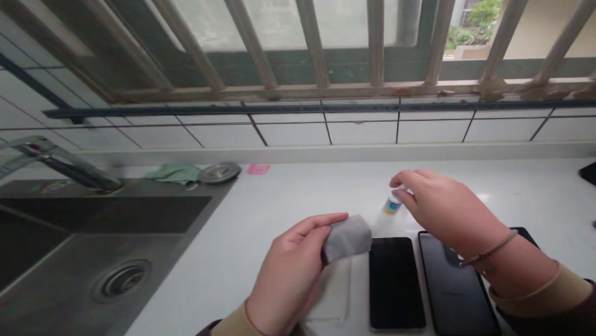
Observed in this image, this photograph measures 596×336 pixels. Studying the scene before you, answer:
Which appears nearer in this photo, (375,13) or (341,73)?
(375,13)

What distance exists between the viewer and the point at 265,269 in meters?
0.27

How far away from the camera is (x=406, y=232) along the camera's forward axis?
1.156 ft

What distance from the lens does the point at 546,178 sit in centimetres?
36.0

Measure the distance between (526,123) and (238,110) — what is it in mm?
599

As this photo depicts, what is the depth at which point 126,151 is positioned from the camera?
2.295 ft

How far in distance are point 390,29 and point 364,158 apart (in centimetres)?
35.7

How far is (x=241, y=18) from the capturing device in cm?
38.2

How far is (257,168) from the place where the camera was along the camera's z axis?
1.984 feet

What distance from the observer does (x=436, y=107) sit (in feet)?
1.24

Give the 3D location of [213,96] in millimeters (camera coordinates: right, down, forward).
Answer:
(-150, -180, 502)

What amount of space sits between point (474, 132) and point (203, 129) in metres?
0.59

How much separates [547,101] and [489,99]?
11.2cm

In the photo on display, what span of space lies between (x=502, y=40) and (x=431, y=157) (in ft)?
0.98

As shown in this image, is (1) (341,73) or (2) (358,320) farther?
(1) (341,73)

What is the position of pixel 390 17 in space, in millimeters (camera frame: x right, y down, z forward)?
(177, -391, 409)

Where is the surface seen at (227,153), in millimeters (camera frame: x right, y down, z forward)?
(-154, -47, 619)

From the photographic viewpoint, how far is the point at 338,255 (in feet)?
0.97

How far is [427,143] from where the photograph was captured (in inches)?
17.85

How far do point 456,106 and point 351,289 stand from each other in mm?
439
